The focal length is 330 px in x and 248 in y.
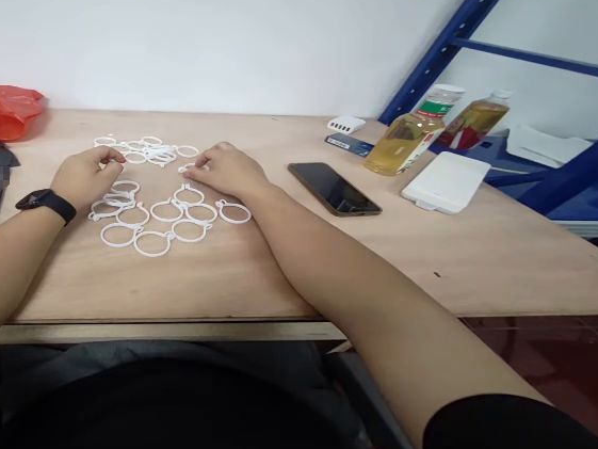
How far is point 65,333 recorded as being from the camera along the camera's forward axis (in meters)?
0.39

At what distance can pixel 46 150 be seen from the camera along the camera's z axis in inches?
17.82

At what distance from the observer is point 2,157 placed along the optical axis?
1.316 feet

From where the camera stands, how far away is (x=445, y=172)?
2.292ft

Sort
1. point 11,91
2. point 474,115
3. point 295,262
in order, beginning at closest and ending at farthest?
point 295,262 → point 11,91 → point 474,115

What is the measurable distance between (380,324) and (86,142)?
52.8 cm

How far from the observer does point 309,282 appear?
0.38m

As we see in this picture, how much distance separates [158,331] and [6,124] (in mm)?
506

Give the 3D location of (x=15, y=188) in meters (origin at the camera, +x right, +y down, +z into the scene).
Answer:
(-0.382, -0.048, 0.368)

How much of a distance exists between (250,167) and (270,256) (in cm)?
16.1

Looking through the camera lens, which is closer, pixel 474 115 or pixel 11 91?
pixel 11 91

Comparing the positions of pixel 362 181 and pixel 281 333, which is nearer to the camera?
pixel 281 333

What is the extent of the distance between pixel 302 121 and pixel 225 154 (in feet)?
1.35

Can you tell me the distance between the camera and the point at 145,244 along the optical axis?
0.39 m

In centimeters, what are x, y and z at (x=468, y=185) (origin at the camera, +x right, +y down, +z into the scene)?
(24.9, -9.5, 69.6)

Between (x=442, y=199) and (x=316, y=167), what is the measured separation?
18.1 cm

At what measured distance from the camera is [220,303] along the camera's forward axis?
376mm

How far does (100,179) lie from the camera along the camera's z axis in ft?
1.16

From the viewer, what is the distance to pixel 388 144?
70.7 cm

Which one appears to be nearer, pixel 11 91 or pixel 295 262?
pixel 295 262

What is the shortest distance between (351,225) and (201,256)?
0.762ft

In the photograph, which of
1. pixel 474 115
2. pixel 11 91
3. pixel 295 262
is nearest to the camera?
pixel 295 262

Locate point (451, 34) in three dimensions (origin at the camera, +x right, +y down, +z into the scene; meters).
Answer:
(0.308, -0.515, 0.783)
